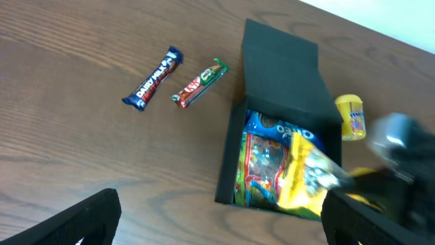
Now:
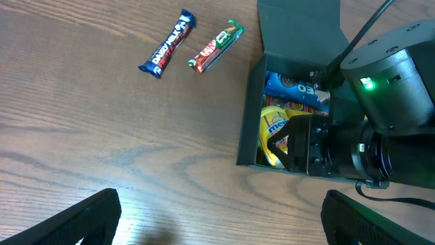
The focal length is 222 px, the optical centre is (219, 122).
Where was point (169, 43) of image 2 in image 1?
[154, 78]
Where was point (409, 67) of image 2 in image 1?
moved
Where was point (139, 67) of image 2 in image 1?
[123, 100]
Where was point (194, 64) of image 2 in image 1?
[177, 99]
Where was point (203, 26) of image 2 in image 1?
[189, 63]
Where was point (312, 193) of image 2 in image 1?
[288, 233]
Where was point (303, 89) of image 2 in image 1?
[282, 130]
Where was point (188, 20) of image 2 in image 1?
[175, 56]
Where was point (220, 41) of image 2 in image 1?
[204, 78]
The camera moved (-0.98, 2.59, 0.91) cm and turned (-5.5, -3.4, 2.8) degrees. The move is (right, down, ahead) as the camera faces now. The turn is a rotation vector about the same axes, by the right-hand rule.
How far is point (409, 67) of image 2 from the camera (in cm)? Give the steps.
Match in image 1: it moved, so can't triangulate
Estimated depth ≈ 11.7 cm
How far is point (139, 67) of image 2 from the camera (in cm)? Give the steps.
Match in image 1: (123, 100)
Lens distortion: small
Without the rotation = (123, 100) rotated by (5.5, 3.4, -2.8) degrees = (136, 83)
Parallax in y = 83 − 67 = 16 px
Pixels from centre = 83 − 122 = -39 px
Depth = (focal length × move down − pixels from centre × move ahead) ÷ parallax = (222 × 2.59 − (-39) × 0.91) ÷ 16 = (574.98 − (-35.49)) ÷ 16 = 610.47 ÷ 16 = 38.2 cm
